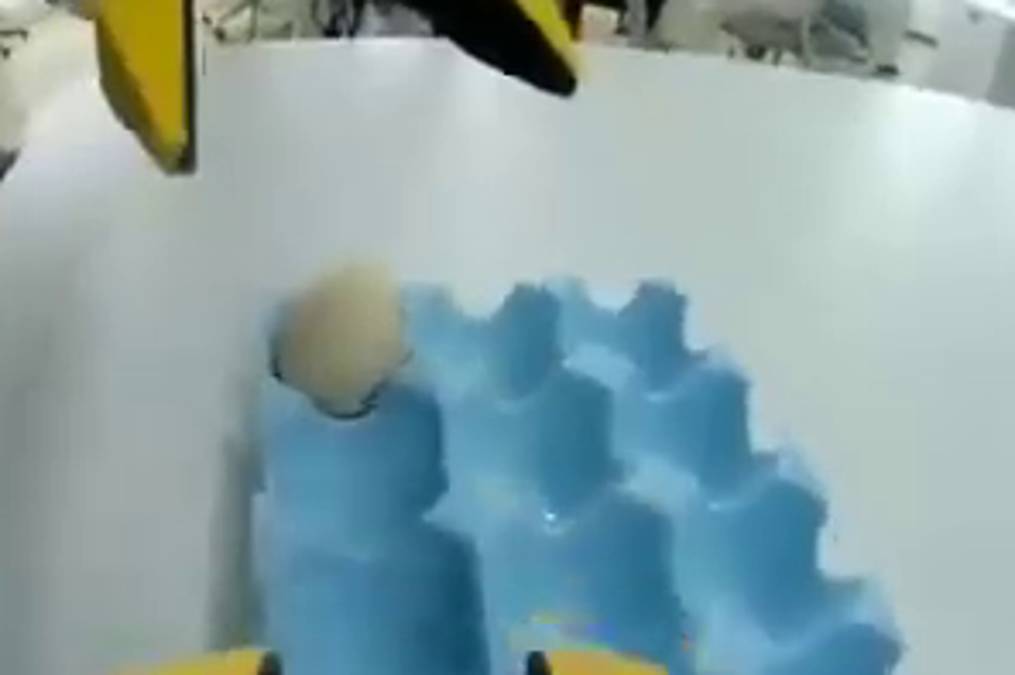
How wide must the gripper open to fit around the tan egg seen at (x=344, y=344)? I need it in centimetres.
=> roughly 3.4 centimetres
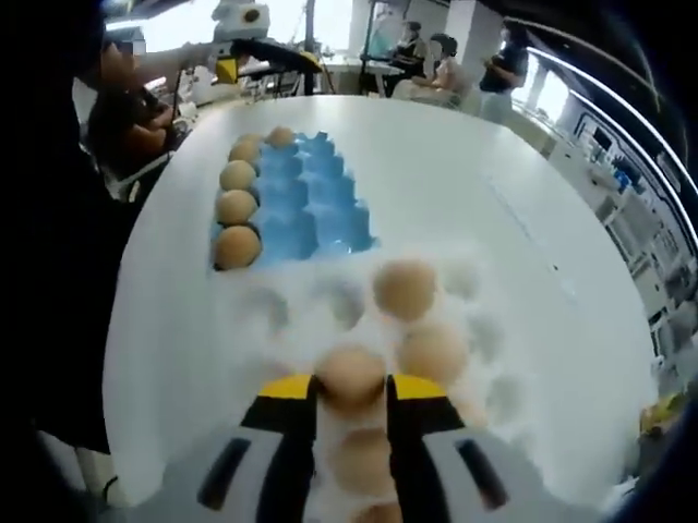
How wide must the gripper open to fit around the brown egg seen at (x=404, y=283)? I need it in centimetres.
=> roughly 4.1 centimetres
